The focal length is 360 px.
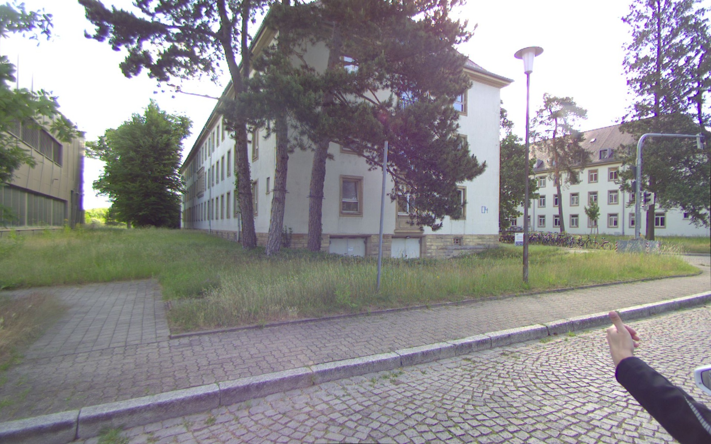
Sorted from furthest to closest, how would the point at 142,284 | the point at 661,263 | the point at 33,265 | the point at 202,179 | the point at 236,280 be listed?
the point at 202,179, the point at 661,263, the point at 33,265, the point at 142,284, the point at 236,280

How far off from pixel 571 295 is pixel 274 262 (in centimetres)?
749

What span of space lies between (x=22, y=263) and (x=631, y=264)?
680 inches

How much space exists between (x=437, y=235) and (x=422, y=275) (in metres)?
16.5

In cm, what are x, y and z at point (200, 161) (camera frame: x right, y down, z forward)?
(-2023, -776, 4666)

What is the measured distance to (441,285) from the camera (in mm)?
7646

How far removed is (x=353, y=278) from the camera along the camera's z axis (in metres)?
6.89

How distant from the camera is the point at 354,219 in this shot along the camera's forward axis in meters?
21.1

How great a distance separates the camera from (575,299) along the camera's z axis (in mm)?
7346

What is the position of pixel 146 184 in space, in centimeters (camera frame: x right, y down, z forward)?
(-2465, -450, 4235)

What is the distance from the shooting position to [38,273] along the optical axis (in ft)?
28.6

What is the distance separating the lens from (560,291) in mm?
8174

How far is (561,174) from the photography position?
2504 inches

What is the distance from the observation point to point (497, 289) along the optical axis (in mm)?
7767

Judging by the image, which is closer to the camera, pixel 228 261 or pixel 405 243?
pixel 228 261

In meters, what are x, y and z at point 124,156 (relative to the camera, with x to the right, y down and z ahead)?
(-28.54, -7.99, 44.63)

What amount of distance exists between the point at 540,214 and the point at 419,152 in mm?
62755

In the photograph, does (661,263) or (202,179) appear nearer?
(661,263)

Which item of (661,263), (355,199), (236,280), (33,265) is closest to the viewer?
(236,280)

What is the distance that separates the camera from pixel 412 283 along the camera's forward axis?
24.5 ft

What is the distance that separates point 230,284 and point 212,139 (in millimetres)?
34989

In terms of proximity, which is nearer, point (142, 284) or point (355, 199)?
point (142, 284)

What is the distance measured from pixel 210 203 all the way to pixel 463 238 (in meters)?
27.2
